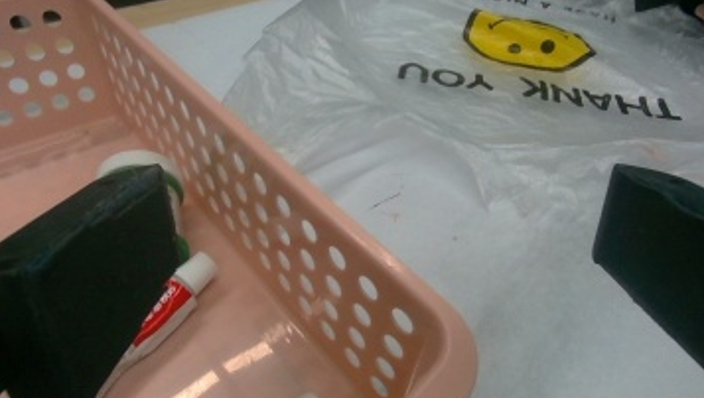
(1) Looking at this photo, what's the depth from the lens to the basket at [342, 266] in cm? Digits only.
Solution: 14
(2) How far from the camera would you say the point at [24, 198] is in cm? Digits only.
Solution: 24
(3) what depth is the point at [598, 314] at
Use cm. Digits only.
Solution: 21
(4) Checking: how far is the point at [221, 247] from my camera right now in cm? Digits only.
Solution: 22
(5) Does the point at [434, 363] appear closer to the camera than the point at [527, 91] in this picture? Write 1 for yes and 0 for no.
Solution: 1
